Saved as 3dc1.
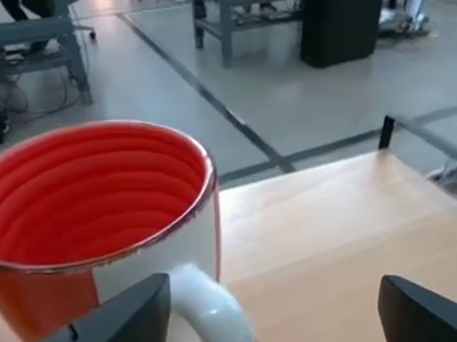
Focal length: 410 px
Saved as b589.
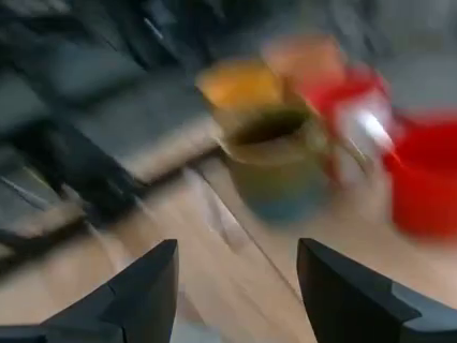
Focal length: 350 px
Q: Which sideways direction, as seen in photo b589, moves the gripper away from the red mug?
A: Left
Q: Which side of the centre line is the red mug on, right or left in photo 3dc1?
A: Left
